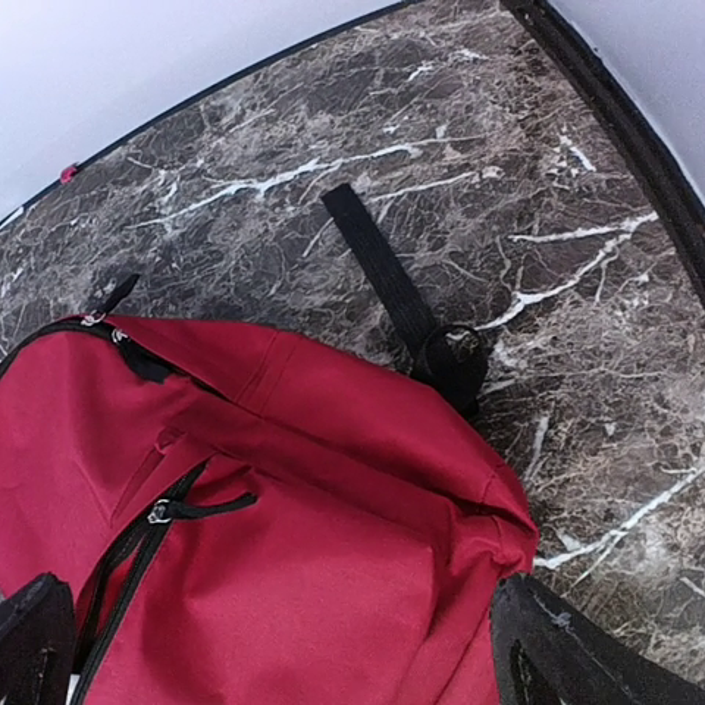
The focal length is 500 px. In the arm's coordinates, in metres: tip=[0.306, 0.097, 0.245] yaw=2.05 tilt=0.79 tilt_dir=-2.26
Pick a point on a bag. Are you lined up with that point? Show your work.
Bag: at (309, 558)
Spot straight below the gripper: (394, 539)
Error right in the image ~ -0.041 m
Error up in the image ~ -0.010 m
Image right, in the arm's axes = (cos(yaw), sin(yaw)) = (cos(2.05), sin(2.05)) = (-0.461, 0.887)
Image up, in the arm's axes = (-sin(yaw), cos(yaw)) = (-0.887, -0.461)
Move = error right * image right + error up * image up = -0.041 * (-0.461, 0.887) + (-0.010) * (-0.887, -0.461) = (0.028, -0.032) m
New position = tip + move = (0.306, 0.097) + (0.028, -0.032) = (0.334, 0.065) m
Distance to move = sqrt(0.028**2 + (-0.032)**2) = 0.043 m
Lined up (within 0.02 m)? 0.043 >= 0.02, so no
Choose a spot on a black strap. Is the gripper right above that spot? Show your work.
Black strap: at (389, 281)
Spot straight below the gripper: (394, 539)
Error right in the image ~ -0.009 m
Error up in the image ~ 0.167 m
Image right, in the arm's axes = (cos(yaw), sin(yaw)) = (cos(2.05), sin(2.05)) = (-0.461, 0.887)
Image up, in the arm's axes = (-sin(yaw), cos(yaw)) = (-0.887, -0.461)
Move = error right * image right + error up * image up = -0.009 * (-0.461, 0.887) + 0.167 * (-0.887, -0.461) = (-0.144, -0.085) m
New position = tip + move = (0.306, 0.097) + (-0.144, -0.085) = (0.162, 0.012) m
Distance to move = sqrt((-0.144)**2 + (-0.085)**2) = 0.167 m
Lined up (within 0.02 m)? 0.167 >= 0.02, so no
